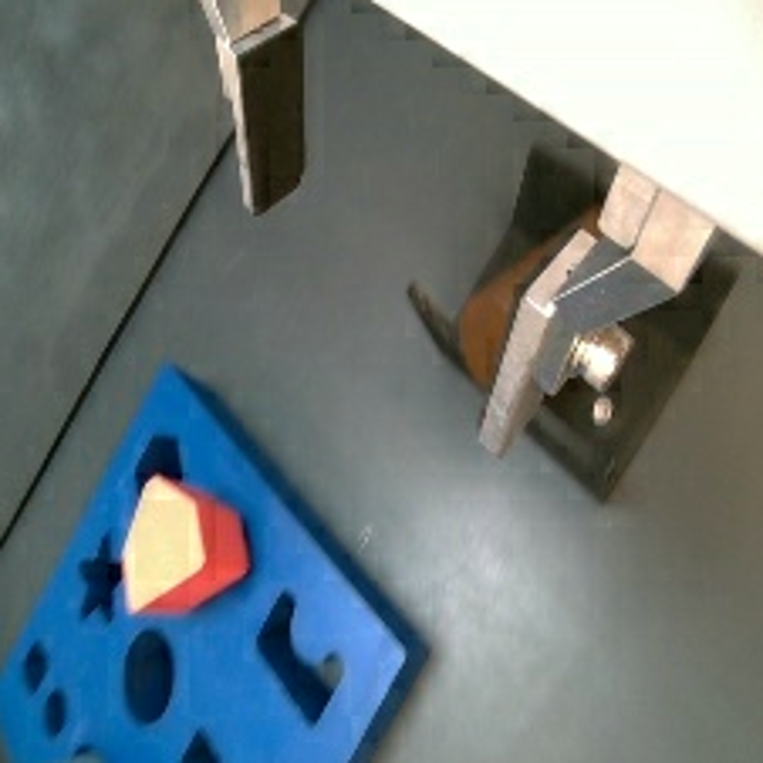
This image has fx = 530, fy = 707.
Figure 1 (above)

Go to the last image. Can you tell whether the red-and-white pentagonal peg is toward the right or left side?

left

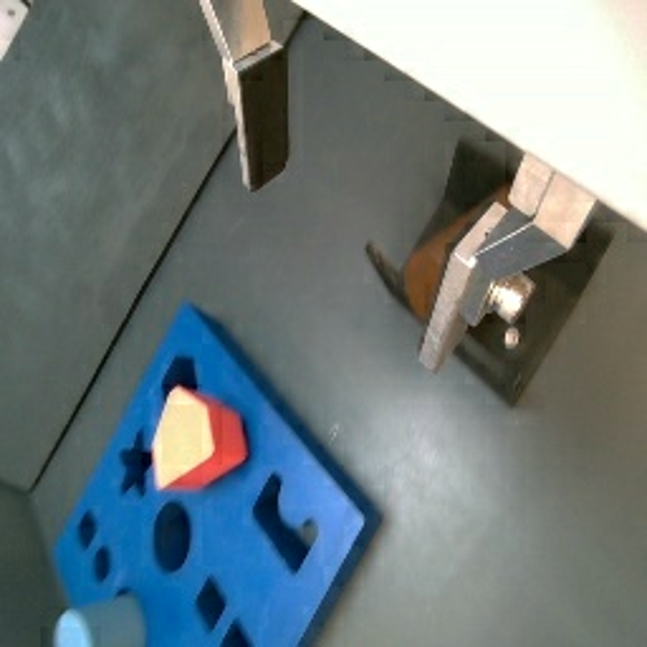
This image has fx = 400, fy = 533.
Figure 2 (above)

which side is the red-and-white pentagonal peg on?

left

